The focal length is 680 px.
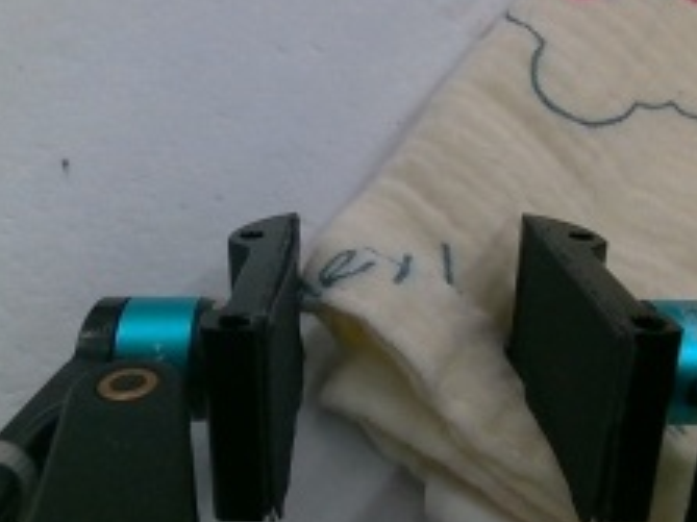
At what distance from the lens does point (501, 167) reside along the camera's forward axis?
0.114 m

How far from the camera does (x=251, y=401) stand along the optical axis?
2.80 inches

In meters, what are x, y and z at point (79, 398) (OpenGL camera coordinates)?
(-0.026, -0.014, -0.067)

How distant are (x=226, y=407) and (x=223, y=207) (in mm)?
55

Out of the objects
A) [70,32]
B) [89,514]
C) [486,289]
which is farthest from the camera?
[70,32]

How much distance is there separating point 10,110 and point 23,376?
0.163ft

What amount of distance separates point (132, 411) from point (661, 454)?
0.188 ft

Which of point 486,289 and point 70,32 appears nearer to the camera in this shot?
point 486,289

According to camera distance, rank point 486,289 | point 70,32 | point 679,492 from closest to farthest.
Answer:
point 679,492
point 486,289
point 70,32

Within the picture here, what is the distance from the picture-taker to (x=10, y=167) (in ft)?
0.386

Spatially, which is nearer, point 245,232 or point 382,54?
point 245,232

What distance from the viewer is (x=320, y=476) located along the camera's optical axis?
10.4 centimetres

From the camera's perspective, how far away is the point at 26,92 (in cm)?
12.4

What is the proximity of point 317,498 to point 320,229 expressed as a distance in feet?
0.139

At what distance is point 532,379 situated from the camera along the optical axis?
0.291 feet

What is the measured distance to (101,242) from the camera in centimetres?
11.4

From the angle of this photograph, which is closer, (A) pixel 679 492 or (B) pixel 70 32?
(A) pixel 679 492

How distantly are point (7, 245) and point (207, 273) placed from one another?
0.033 metres

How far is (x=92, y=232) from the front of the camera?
115mm

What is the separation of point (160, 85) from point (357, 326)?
0.066 meters

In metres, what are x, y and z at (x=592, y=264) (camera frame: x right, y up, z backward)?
(0.030, 0.000, -0.084)

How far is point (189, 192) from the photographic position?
0.393 ft

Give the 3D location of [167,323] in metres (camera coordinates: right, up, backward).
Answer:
(-0.021, -0.007, -0.079)
